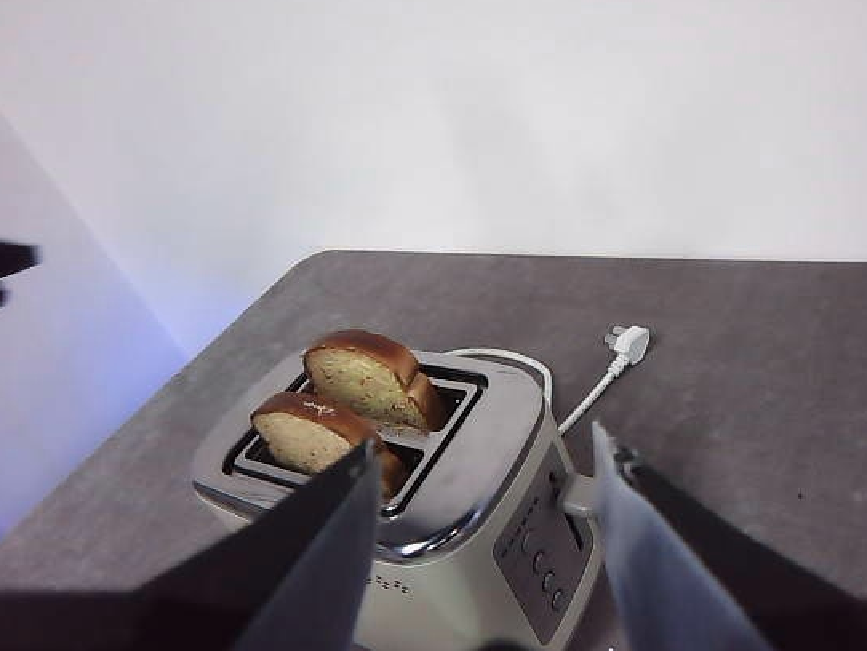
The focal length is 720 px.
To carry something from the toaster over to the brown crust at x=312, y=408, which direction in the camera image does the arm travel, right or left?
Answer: Left
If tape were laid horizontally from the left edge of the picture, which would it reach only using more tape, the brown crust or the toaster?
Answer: The toaster
